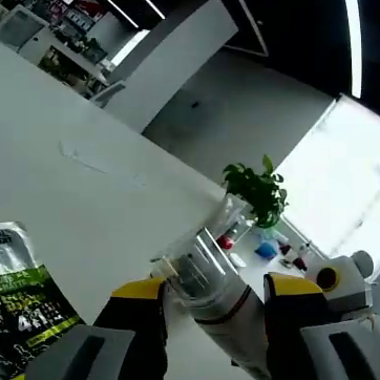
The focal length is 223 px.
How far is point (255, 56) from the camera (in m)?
3.479
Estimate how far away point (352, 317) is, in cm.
14.9
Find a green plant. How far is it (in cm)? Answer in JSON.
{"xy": [257, 190], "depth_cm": 106.3}
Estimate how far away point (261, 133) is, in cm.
293.3
